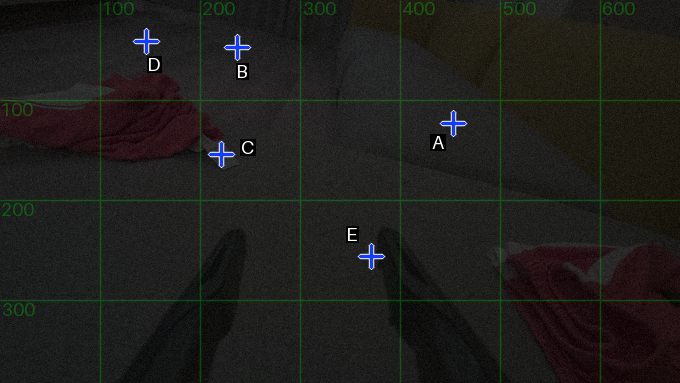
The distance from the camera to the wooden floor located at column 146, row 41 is 205.0 centimeters.
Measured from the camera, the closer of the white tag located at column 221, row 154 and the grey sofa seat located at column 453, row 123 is the white tag.
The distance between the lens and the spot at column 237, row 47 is 255.4 centimeters.
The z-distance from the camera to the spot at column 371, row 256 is 27.4 centimeters.
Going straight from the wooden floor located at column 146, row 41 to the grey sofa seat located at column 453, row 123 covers 211.2 centimeters.
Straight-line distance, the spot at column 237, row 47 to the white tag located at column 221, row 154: 254.8 centimeters.
